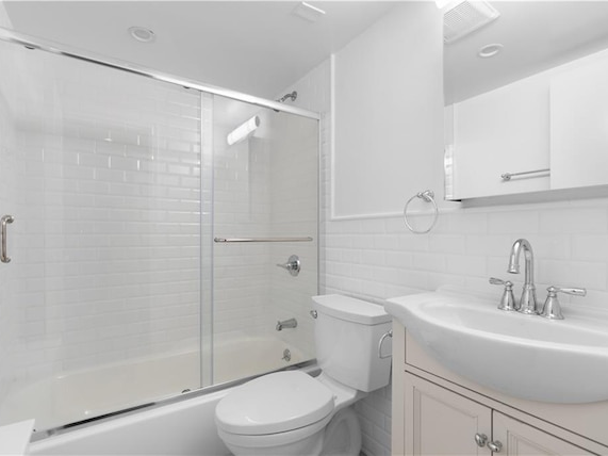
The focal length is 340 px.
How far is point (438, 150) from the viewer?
1.46 m

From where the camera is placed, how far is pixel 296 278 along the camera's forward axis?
6.76 ft

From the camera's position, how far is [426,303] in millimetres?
1198

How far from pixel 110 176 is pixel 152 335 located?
90 centimetres

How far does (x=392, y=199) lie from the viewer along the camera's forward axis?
5.51ft

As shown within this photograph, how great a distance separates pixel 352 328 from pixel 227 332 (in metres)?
0.77

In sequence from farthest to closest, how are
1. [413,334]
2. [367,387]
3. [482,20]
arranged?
[367,387] → [482,20] → [413,334]

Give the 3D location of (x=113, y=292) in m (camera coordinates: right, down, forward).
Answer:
(-1.03, 0.35, 1.84)

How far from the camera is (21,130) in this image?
1492mm

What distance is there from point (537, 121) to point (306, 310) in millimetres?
1504

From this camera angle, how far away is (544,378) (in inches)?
28.3

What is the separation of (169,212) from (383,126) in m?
1.25

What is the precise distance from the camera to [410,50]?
1591 mm

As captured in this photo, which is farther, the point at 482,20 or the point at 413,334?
the point at 482,20

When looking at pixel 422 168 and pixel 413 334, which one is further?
pixel 422 168

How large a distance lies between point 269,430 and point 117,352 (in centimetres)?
106

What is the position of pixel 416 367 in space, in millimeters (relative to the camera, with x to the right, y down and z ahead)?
(362, 445, 1076)

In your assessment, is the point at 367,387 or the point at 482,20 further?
the point at 367,387

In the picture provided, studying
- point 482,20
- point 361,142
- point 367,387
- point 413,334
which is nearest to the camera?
point 413,334

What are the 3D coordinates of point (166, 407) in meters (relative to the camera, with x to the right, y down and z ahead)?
(-0.62, 0.81, 1.54)

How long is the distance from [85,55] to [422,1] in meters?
1.51

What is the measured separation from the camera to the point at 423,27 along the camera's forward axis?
153 centimetres

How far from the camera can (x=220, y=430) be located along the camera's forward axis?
127 cm
